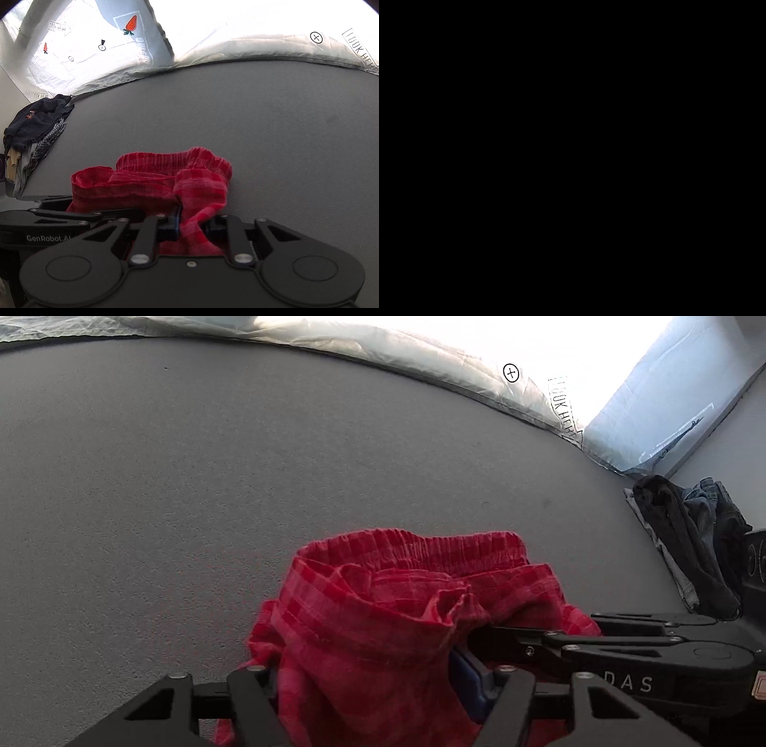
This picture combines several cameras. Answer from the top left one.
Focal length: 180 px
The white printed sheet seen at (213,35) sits 316 millimetres from the camera.
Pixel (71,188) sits 282 millimetres from the camera.
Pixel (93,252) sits 54 millimetres from the camera.
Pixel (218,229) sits 90 millimetres from the camera.
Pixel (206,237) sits 93 millimetres from the camera.
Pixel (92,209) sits 131 millimetres from the camera.
